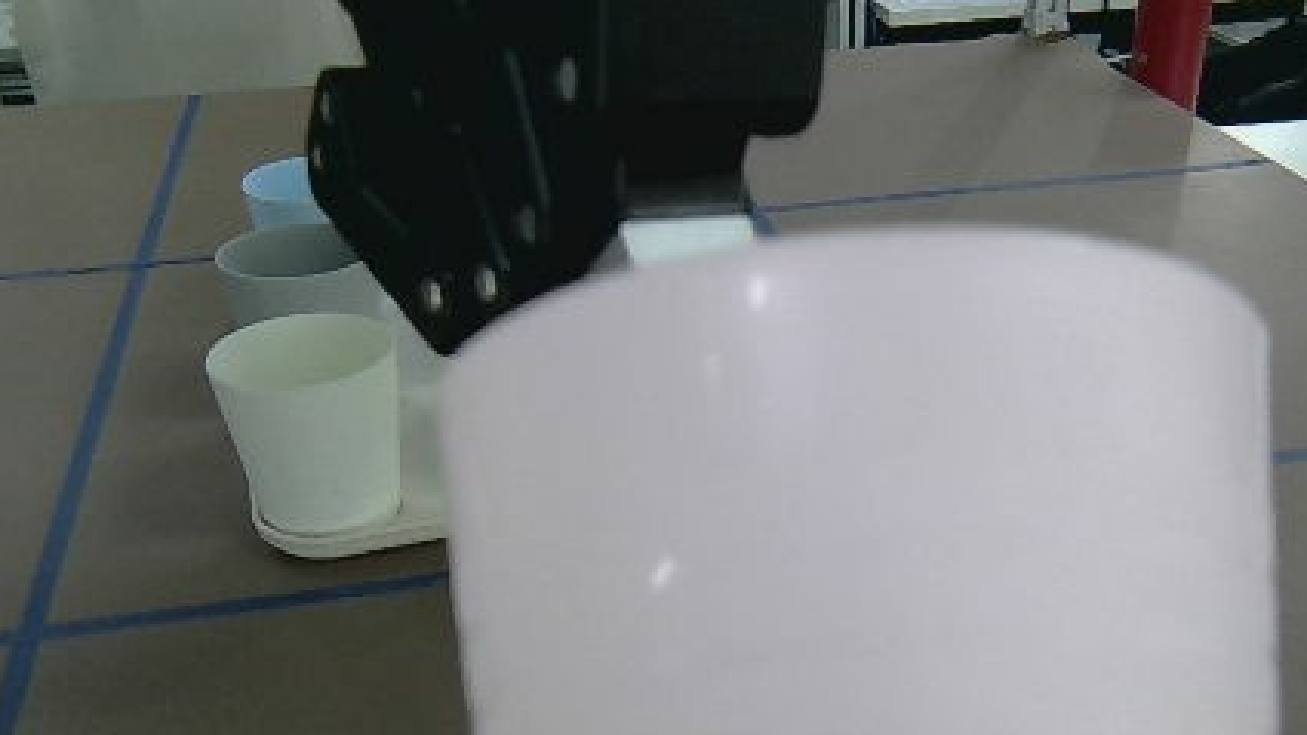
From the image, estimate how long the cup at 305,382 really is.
95 millimeters
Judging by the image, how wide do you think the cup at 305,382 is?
68 millimeters
